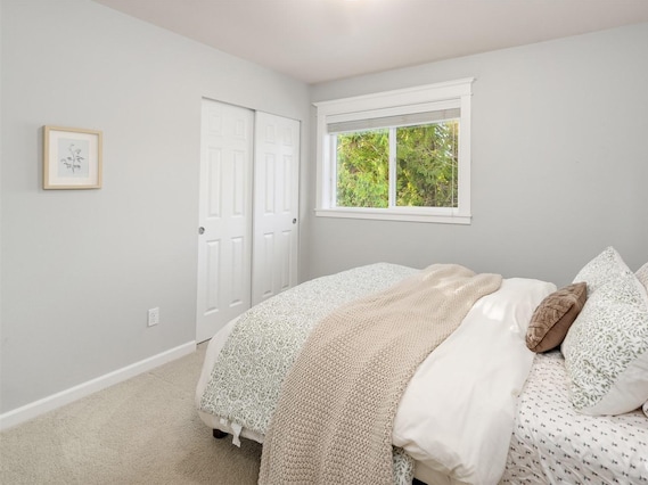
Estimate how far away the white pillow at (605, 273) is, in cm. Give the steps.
Edge pixels: (572, 283), (617, 251)
Physical size ≈ 27.2 cm
Size in the image = √((617 - 572)² + (283 - 251)²) = 55 px
Focal length ≈ 400 px
Depth = focal length · physical size / size in the image = 400 · 27.2 / 55 = 197.8 cm
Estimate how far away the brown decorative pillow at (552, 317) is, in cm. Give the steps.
Edge pixels: (579, 282), (536, 353)
Physical size ≈ 33.9 cm
Size in the image = √((579 - 536)² + (353 - 282)²) = 83 px
Depth = focal length · physical size / size in the image = 400 · 33.9 / 83 = 163.4 cm
